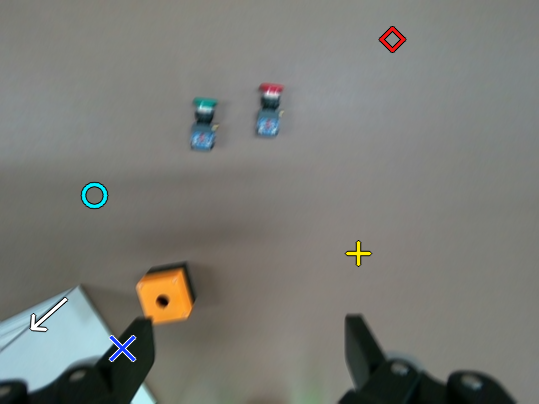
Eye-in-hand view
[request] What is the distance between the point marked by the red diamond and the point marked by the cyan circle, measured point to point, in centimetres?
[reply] ~56.7 centimetres
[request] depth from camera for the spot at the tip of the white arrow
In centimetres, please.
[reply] ~48.3 centimetres
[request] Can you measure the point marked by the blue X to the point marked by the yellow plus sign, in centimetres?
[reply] ~52.4 centimetres
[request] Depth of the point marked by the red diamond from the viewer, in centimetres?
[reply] ~51.3 centimetres
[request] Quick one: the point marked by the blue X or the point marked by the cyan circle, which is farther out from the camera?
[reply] the point marked by the cyan circle
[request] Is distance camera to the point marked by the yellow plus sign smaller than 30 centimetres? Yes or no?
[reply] no
